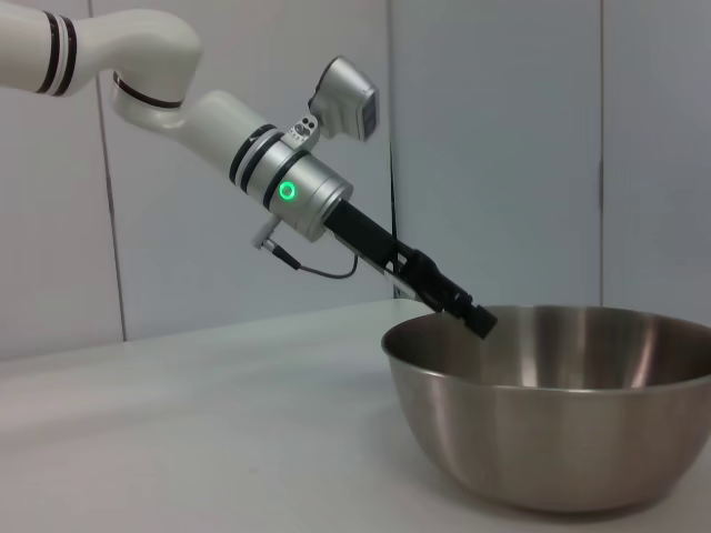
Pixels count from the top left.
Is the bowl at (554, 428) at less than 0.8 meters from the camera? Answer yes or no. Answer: yes
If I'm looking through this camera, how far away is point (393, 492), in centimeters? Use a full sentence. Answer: Looking through the camera, point (393, 492) is about 43.9 centimeters away.
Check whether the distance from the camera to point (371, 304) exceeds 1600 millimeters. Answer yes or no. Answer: no
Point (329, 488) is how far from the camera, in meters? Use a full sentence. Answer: The camera sees point (329, 488) at a depth of 0.448 meters.
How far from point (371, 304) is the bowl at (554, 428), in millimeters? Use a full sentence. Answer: The bowl at (554, 428) and point (371, 304) sit about 684 millimeters from each other.
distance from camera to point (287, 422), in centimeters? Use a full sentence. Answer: The camera sees point (287, 422) at a depth of 56.8 centimeters.
